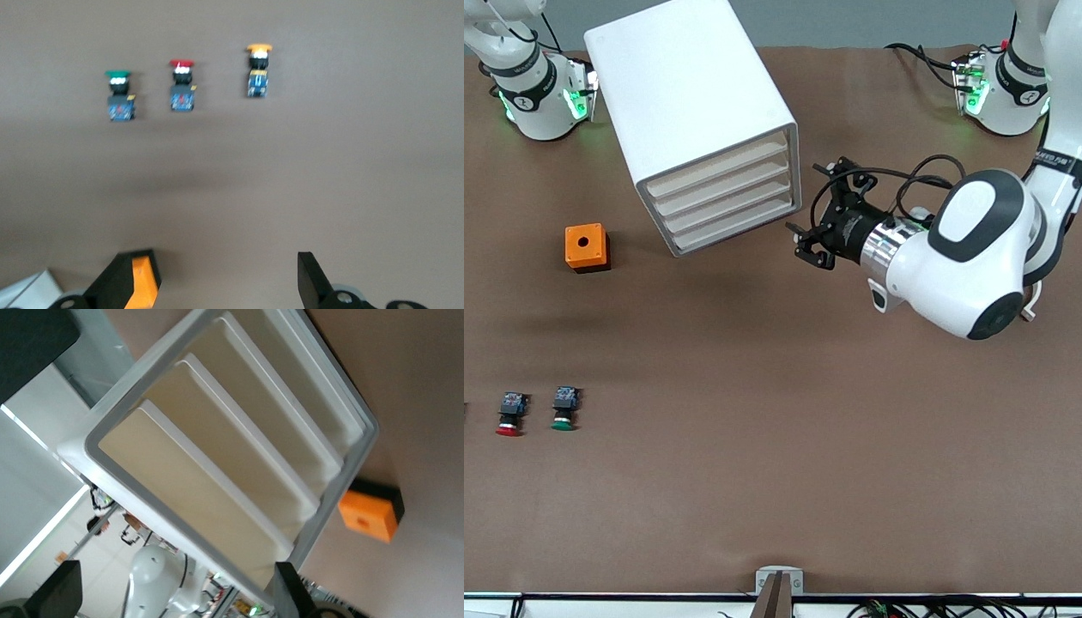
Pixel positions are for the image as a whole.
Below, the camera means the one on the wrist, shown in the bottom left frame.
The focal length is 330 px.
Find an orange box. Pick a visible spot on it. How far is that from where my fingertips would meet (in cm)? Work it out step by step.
Where the fingertips would meet: pixel (177, 579), depth ≈ 16.4 cm
Orange box: pixel (367, 518), depth ≈ 54.8 cm
Ahead = object depth - fingertip depth = 54.8 - 16.4 = 38.4 cm
Right of the fingertips ≈ 29.4 cm
Down from the fingertips ≈ 4.3 cm
Distance = sqrt(ahead^2 + right^2 + down^2) = sqrt(38.4^2 + 29.4^2 + 4.3^2) = 48.6 cm
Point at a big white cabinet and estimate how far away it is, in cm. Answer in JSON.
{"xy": [180, 375], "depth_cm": 32.9}
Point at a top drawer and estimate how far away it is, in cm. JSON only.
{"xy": [196, 497], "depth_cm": 33.7}
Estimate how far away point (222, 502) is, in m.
0.355
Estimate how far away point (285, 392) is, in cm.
39.1
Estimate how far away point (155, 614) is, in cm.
68.7
